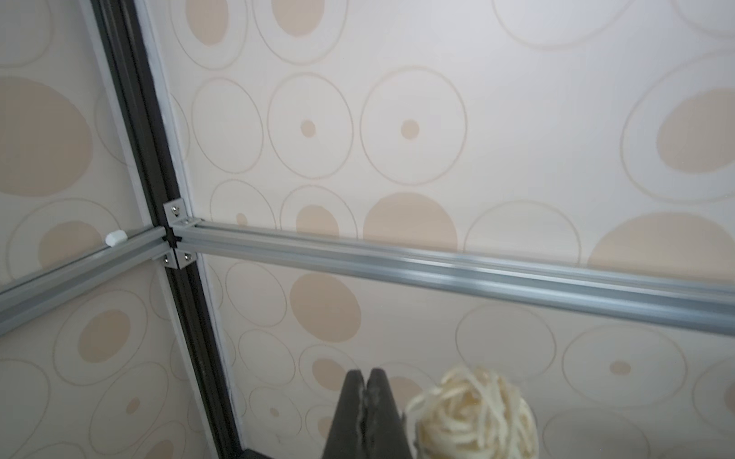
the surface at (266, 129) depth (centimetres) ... 34.0
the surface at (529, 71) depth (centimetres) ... 24.3
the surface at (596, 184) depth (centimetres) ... 26.0
